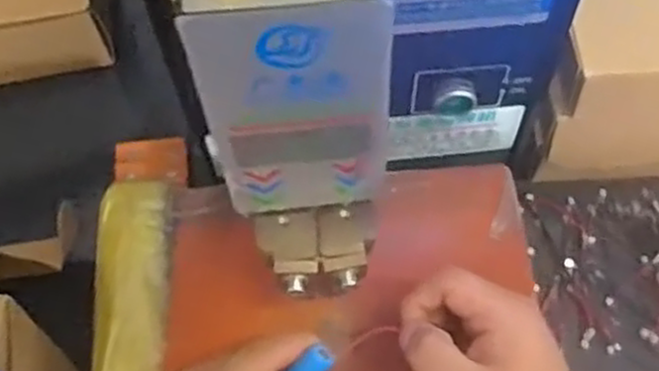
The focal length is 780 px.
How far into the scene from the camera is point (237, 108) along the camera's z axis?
0.963 ft

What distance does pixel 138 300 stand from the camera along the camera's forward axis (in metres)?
0.462

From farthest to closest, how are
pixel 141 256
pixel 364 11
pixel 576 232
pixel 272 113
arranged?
pixel 576 232, pixel 141 256, pixel 272 113, pixel 364 11

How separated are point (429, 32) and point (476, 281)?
15.5 cm

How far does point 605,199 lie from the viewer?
608 millimetres

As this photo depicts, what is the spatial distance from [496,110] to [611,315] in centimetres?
17.6

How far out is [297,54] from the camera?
27.1 centimetres

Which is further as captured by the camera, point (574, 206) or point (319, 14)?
point (574, 206)

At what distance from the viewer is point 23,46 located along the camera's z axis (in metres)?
0.651

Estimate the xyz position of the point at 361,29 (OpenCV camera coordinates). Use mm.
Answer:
(11, -52, 264)

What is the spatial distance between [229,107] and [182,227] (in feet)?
0.672

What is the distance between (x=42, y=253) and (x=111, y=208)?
0.229 ft

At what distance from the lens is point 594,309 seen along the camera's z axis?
1.842 feet

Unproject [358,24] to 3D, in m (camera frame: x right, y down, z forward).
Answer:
(0.010, -0.053, 0.263)

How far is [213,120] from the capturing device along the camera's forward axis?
29.7 centimetres

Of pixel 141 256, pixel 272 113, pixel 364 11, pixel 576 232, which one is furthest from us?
pixel 576 232

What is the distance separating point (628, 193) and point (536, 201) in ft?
0.247

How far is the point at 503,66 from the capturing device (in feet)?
1.607

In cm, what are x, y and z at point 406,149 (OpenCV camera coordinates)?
(5.5, -2.5, 55.3)

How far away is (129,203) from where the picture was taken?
0.492 m

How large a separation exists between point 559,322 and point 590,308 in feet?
0.085

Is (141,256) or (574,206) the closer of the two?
(141,256)
